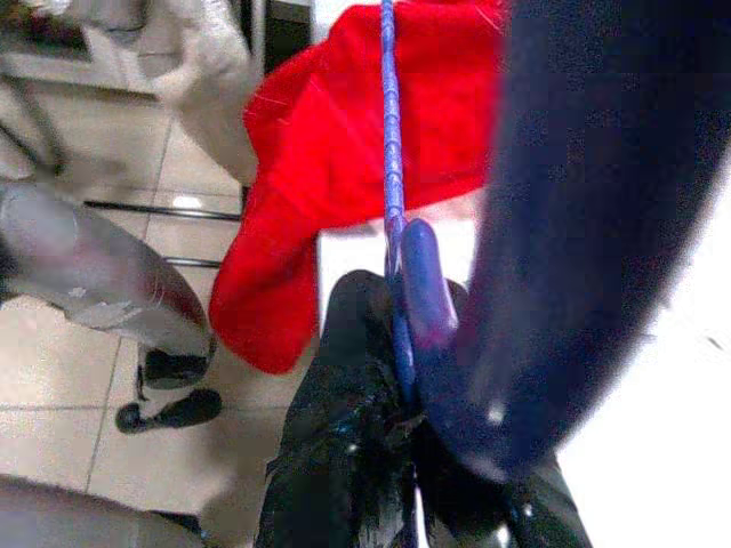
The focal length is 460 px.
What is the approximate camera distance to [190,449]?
0.828 metres

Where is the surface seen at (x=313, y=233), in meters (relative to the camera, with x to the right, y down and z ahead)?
(-0.032, -0.022, 0.282)

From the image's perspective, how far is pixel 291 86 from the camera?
281 mm

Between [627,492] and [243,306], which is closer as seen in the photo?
[627,492]

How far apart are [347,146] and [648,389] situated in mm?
232

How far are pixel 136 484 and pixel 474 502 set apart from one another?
2.927ft

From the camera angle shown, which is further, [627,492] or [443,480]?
[627,492]

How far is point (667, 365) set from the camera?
28.9 centimetres

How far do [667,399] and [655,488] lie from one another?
0.058 m

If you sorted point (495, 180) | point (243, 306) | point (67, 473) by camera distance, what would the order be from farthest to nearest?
point (67, 473)
point (243, 306)
point (495, 180)

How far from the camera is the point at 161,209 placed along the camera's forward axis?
3.507ft

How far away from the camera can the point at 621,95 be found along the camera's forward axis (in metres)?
0.043

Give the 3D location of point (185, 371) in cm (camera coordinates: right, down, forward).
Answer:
(-28.3, 16.2, 71.9)

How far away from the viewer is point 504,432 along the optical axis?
6.2 cm

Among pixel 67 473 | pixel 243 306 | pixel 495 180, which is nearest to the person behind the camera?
pixel 495 180

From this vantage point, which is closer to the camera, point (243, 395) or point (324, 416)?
point (324, 416)

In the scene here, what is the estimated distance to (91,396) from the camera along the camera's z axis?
33.10 inches

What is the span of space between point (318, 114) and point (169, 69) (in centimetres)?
43.2

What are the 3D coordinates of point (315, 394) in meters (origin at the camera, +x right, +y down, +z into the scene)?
(-0.007, 0.017, 0.062)

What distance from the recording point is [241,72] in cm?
54.9

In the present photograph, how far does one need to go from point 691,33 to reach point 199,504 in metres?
0.914

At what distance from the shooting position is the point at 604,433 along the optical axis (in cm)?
25.5

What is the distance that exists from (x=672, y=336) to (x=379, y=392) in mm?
304
